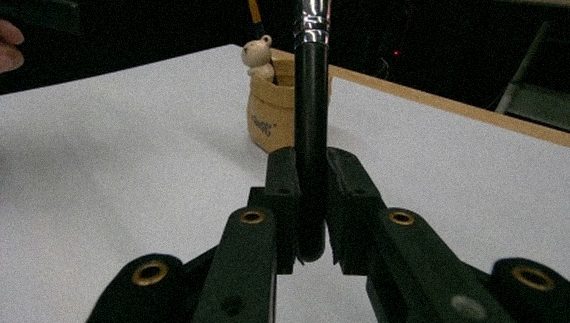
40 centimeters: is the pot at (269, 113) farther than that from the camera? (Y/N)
N

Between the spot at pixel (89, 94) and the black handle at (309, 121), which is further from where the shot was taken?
The spot at pixel (89, 94) is the farther one.

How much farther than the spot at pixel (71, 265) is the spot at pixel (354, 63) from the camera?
The spot at pixel (354, 63) sits 132.1 centimeters further back.

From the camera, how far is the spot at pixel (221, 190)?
Around 25.1 centimeters.

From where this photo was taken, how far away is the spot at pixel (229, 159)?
28.8 centimeters.

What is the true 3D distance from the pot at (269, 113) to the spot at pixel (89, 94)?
Roughly 29.6 centimeters.

